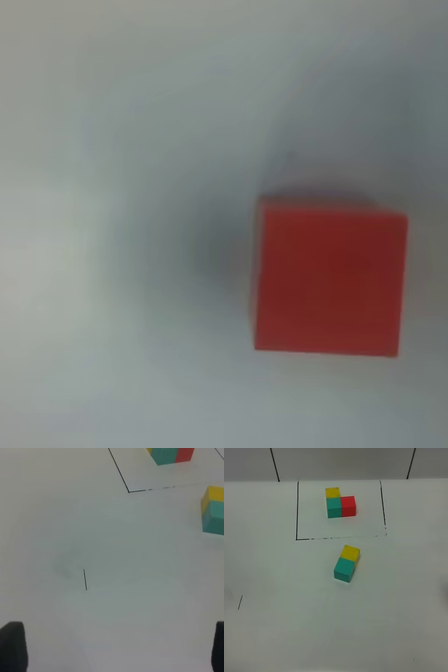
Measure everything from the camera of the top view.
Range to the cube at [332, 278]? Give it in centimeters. Roughly 20.0 cm
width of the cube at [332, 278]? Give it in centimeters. Roughly 3.9 cm
